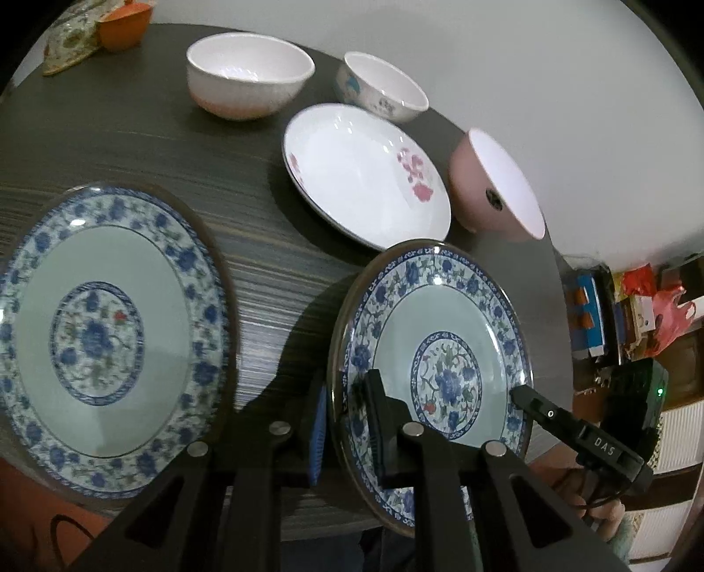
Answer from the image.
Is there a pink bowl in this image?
Yes
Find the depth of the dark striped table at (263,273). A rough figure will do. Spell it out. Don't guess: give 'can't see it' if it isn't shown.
Eighteen centimetres
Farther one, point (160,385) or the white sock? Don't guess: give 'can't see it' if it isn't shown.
can't see it
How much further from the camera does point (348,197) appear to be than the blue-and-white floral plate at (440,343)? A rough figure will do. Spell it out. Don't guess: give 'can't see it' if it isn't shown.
Five centimetres
